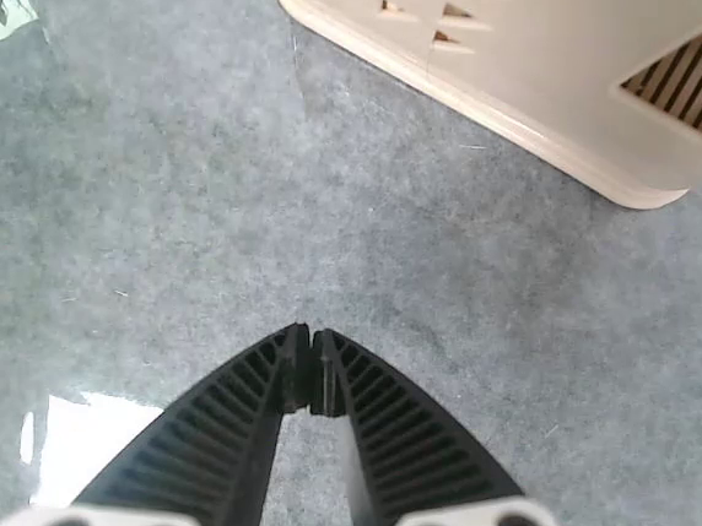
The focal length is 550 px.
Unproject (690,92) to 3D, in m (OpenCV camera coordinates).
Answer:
(0.066, -0.033, 0.106)

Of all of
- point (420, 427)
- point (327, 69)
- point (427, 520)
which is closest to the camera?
point (427, 520)

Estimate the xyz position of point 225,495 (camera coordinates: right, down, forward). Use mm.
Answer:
(-18, 34, 82)

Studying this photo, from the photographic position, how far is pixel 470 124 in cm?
16.9

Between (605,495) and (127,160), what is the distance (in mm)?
180

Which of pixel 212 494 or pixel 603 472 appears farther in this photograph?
pixel 603 472

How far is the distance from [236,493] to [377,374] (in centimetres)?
4.2

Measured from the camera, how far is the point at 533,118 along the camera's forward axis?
0.152 m

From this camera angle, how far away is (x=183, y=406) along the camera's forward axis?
0.101m

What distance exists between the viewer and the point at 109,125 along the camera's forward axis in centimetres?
17.1

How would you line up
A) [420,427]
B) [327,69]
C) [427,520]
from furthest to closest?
[327,69] > [420,427] > [427,520]

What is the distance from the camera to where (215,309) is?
0.172 m

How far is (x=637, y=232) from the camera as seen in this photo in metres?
0.170

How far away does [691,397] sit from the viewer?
170mm

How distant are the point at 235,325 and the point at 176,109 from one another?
0.069 meters

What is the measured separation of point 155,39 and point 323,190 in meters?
0.069

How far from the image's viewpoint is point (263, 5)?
0.169 meters

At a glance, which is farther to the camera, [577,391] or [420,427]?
[577,391]

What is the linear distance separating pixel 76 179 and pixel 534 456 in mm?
165

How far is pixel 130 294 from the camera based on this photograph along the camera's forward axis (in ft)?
0.566

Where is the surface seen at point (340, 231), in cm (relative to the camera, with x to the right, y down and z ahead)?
(-0.3, -1.0, 17.1)

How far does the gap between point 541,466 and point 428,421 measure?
0.298 feet

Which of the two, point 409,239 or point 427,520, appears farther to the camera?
point 409,239
